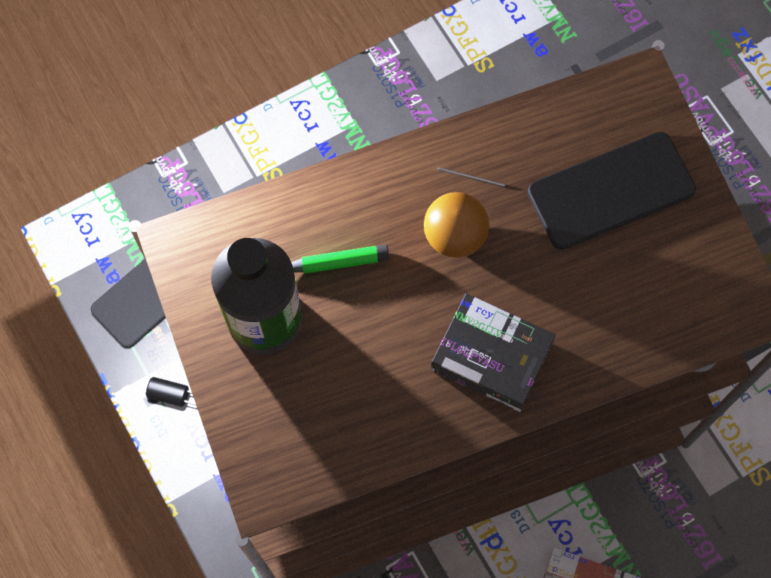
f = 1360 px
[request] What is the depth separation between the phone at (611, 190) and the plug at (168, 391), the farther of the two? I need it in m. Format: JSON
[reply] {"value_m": 0.42}
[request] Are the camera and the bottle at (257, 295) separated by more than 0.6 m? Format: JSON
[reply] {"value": true}
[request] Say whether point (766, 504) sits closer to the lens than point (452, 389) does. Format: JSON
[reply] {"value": false}
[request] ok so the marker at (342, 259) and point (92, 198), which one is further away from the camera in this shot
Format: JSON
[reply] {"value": "point (92, 198)"}
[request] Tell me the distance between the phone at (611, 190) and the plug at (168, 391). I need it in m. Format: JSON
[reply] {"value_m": 0.66}
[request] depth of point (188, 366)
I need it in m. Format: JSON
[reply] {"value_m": 1.17}
